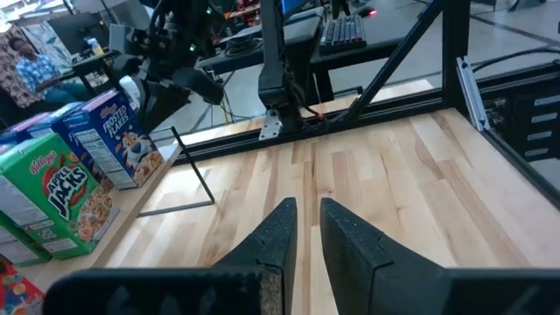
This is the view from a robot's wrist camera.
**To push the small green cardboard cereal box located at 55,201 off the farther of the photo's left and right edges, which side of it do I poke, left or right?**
left

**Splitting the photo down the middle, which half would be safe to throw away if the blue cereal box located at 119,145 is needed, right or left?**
right

